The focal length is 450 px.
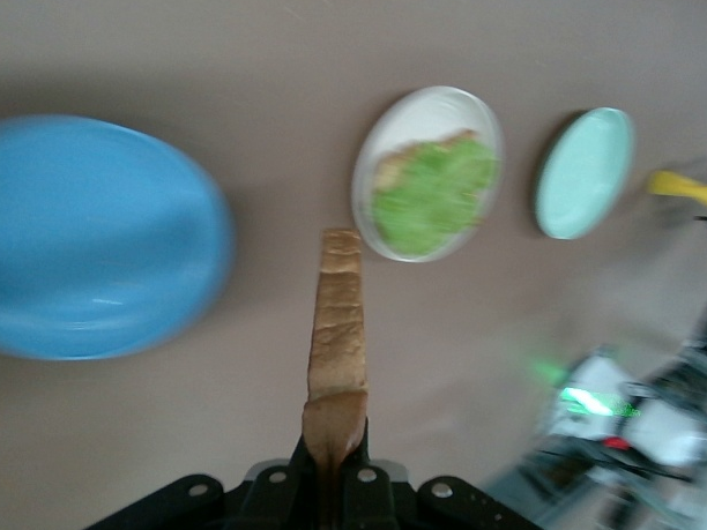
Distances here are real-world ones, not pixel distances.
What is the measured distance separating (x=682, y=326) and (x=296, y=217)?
1459 millimetres

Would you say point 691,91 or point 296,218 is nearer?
point 296,218

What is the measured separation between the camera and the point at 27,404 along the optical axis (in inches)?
15.58

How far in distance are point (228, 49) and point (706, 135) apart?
0.984 metres

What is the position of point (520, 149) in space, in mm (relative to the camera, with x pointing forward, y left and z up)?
(605, -227, 157)

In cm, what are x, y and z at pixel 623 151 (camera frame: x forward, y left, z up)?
(70.4, -43.1, 18.1)

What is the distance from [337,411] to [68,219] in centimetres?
31.5

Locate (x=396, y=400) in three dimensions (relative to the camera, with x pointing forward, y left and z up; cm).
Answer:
(70.0, -6.8, -21.3)

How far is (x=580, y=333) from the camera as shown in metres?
0.977

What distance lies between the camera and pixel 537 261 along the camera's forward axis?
2.469 feet

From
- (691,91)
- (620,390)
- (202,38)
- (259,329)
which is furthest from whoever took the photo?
(620,390)

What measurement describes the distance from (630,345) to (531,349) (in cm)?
51.7

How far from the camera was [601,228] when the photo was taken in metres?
0.825

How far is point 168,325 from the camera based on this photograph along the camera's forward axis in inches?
16.37

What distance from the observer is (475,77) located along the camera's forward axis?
20.12 inches

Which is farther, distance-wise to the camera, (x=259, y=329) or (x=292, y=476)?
(x=259, y=329)

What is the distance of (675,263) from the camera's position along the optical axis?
3.666ft

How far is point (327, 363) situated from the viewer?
14.7 centimetres

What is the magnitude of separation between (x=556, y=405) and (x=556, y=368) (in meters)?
0.158

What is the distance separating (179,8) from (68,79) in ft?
0.309

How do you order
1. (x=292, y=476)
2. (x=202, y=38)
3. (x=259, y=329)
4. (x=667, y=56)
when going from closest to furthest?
1. (x=292, y=476)
2. (x=202, y=38)
3. (x=259, y=329)
4. (x=667, y=56)

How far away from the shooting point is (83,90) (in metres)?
0.324
